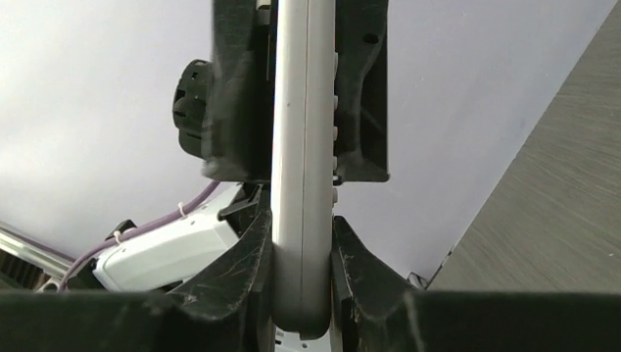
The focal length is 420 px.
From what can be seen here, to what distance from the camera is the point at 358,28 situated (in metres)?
0.20

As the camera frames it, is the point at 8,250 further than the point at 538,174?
Yes

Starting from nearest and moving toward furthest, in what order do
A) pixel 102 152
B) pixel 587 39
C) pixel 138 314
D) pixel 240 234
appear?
pixel 138 314 → pixel 240 234 → pixel 587 39 → pixel 102 152

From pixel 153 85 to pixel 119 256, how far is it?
0.39m

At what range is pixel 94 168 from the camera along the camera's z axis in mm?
764

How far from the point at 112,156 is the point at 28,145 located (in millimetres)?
155

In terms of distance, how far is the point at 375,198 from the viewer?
754 mm

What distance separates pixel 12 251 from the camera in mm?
799

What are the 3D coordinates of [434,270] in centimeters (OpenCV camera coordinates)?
(23.0, 17.4, 78.2)

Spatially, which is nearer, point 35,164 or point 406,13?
point 406,13

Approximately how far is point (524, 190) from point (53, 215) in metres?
0.81

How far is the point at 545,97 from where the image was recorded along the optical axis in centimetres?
68.9

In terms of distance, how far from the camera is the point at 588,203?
438 millimetres

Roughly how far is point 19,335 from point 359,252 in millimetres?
82

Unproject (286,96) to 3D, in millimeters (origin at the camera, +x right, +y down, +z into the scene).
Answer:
(-7, -22, 118)

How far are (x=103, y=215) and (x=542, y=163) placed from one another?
73.5cm

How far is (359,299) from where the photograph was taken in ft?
0.25

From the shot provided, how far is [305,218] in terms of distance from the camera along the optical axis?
0.370 feet

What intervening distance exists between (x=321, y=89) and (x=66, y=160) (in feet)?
2.57

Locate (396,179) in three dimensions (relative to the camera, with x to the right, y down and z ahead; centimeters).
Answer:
(15.1, 0.7, 74.3)

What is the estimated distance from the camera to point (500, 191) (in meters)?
0.62

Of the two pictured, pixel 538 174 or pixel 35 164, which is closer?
pixel 538 174

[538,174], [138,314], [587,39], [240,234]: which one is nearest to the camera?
[138,314]
